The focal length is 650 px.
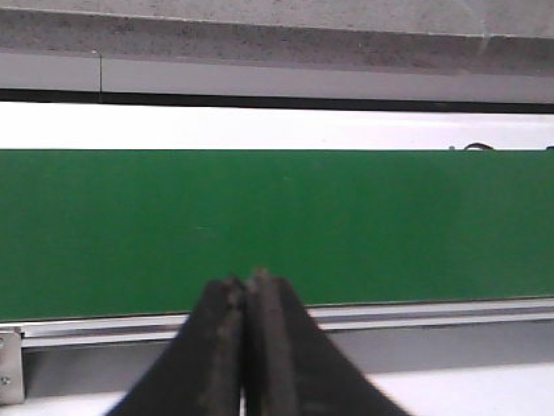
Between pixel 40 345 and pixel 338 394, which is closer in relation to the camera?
pixel 338 394

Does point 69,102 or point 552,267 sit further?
point 69,102

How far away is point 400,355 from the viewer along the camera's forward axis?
17.98 inches

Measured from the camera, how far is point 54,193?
0.417 m

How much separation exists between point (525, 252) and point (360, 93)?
286 millimetres

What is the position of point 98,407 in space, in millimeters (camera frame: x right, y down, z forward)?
(-107, 118, 389)

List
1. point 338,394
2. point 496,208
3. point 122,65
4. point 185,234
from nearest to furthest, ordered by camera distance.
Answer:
1. point 338,394
2. point 185,234
3. point 496,208
4. point 122,65

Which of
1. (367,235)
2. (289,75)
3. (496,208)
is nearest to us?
(367,235)

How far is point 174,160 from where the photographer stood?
46.2 cm

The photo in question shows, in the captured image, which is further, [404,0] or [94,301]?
[404,0]

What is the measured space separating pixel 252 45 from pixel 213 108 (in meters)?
0.078

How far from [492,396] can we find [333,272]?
0.459 feet

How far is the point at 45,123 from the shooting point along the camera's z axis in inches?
22.87

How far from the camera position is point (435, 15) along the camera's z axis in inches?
26.09

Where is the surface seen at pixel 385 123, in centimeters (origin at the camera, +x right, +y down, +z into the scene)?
(11.3, -8.8, 67.4)

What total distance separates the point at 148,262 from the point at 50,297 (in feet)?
0.196

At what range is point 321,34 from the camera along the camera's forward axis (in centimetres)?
60.9

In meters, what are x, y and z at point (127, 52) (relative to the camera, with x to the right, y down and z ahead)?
(-0.139, -0.144, 0.587)

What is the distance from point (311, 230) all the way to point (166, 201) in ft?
0.323

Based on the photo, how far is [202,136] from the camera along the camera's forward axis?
0.606 metres

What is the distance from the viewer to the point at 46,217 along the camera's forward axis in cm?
40.1

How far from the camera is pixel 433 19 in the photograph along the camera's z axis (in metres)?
0.656

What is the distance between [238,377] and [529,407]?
1.314ft
